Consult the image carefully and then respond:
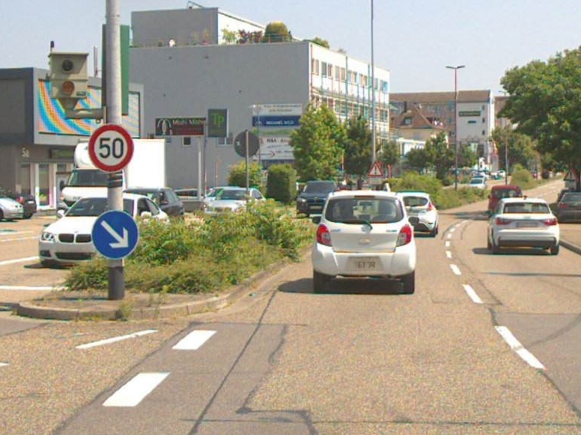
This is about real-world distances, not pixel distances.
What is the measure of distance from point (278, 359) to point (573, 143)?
52243mm

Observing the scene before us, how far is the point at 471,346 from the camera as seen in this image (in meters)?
12.4

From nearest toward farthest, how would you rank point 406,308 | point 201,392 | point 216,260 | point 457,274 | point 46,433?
point 46,433
point 201,392
point 406,308
point 216,260
point 457,274

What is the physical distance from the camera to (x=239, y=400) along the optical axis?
9.06m

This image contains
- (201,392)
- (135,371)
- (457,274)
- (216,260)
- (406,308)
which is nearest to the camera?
(201,392)

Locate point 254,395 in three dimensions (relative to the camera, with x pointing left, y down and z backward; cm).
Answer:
(27, 131, -934)

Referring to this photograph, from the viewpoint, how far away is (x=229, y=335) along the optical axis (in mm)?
13173

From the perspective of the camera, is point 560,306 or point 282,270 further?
point 282,270

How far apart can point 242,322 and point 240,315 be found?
981mm

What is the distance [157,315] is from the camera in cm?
1482

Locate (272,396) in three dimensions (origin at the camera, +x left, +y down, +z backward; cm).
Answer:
(14, 132, -945)

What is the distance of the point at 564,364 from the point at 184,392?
3813 millimetres

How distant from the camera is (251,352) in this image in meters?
11.9

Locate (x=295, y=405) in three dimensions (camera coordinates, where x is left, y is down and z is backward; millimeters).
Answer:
(-39, 1305, -8854)

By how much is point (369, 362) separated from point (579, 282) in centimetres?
1071

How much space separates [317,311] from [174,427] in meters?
7.66

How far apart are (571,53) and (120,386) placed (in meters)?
68.0

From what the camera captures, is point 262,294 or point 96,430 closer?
point 96,430

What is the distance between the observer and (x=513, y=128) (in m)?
76.2

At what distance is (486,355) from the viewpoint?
11.7 m

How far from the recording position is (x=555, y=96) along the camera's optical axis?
62022 mm

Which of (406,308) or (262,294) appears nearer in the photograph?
(406,308)

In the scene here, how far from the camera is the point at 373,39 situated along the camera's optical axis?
57377mm
